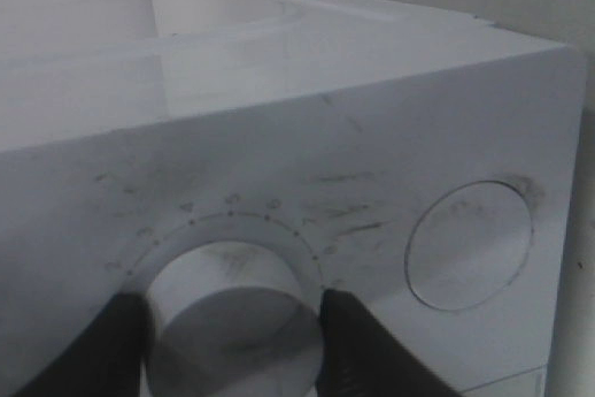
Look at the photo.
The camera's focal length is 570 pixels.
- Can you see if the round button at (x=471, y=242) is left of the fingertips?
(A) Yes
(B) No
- B
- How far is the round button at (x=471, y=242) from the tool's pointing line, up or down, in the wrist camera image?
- up by 0.3 inches
